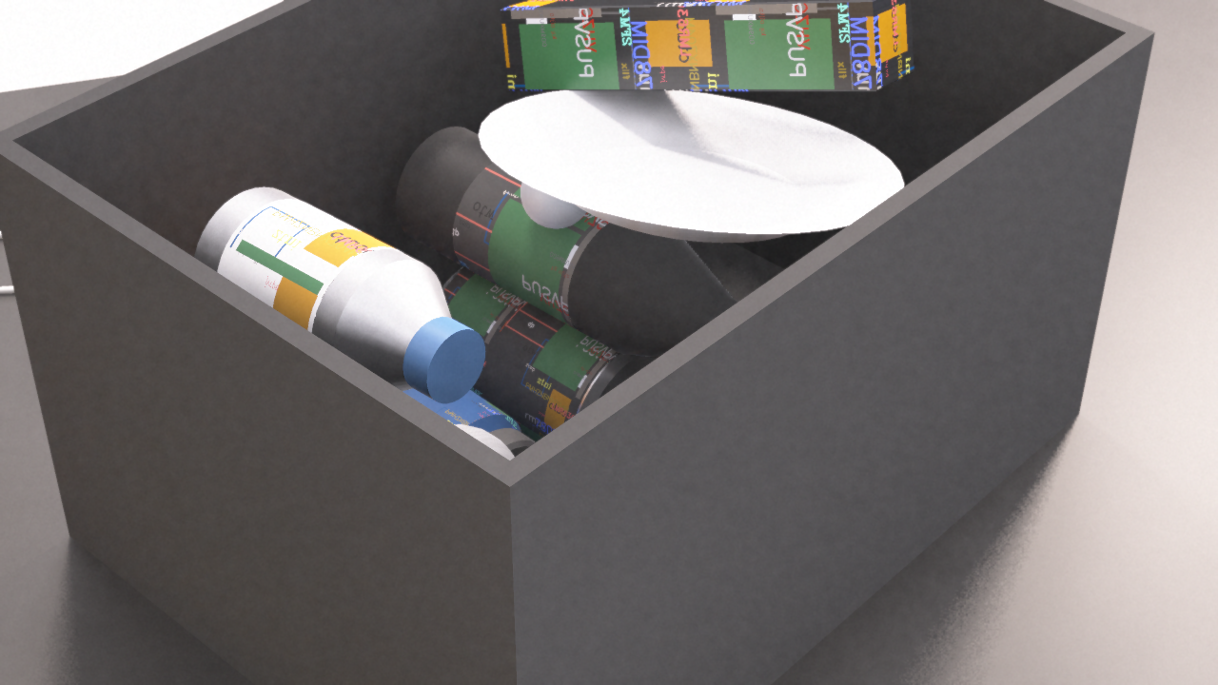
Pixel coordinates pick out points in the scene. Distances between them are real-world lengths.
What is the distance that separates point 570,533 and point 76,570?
334mm

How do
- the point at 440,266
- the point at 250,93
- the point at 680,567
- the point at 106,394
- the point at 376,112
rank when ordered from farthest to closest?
the point at 440,266, the point at 376,112, the point at 250,93, the point at 106,394, the point at 680,567

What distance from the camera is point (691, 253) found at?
900 millimetres

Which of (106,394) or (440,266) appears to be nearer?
(106,394)

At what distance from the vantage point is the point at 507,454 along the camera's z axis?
2.730 feet

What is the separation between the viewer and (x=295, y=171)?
3.076ft

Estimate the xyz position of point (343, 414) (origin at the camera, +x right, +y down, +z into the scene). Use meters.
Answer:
(-0.093, 0.025, 0.703)

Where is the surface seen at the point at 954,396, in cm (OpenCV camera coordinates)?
(15.3, 2.4, 88.7)

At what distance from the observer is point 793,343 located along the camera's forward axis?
2.464ft

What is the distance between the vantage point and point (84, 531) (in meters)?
0.927

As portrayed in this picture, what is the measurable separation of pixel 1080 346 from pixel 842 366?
9.09 inches

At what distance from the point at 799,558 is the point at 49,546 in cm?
35.5

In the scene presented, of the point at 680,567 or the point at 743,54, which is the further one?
the point at 743,54

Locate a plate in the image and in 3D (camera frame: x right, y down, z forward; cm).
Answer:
(689,163), at (3.6, -8.1, 90.1)

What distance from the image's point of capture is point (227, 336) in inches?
28.96

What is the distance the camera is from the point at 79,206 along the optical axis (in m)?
0.771

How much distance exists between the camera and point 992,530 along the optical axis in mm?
949

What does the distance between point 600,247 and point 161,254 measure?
0.727ft
